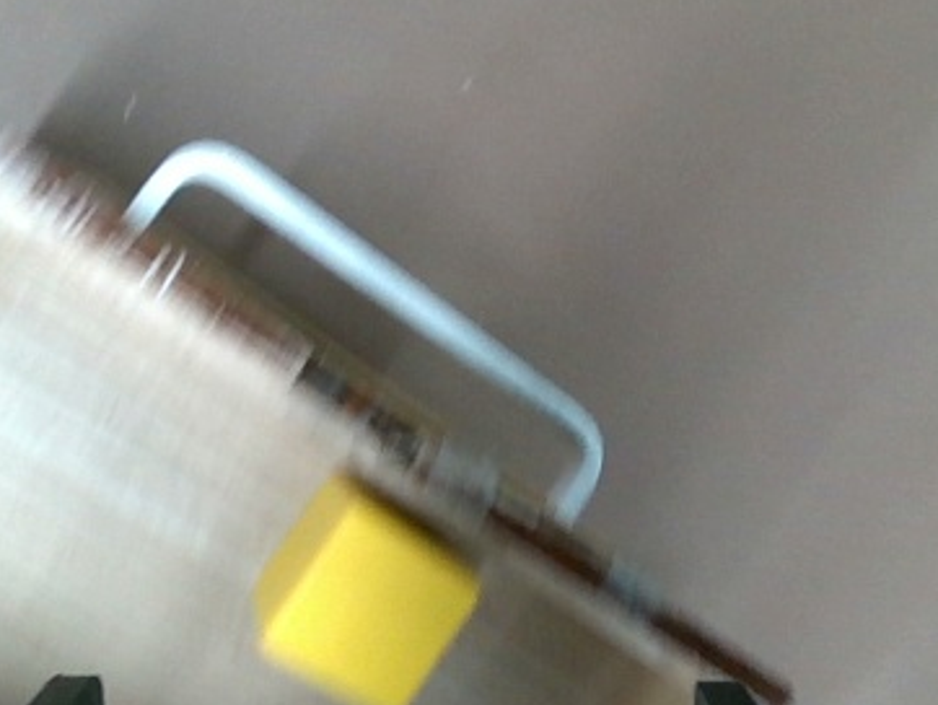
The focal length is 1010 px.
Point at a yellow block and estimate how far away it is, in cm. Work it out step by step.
Pixel: (364, 597)
Edges: (281, 549), (440, 655)
Apparent span = sqrt((440 - 281)^2 + (655 - 549)^2) = 191 px
Actual span ≈ 5.9 cm
Distance from the camera = focal length * actual span / apparent span = 1010 * 5.9 / 191 = 31.2 cm
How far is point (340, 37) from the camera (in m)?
0.433
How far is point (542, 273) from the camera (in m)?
0.467
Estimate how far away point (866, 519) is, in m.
0.521
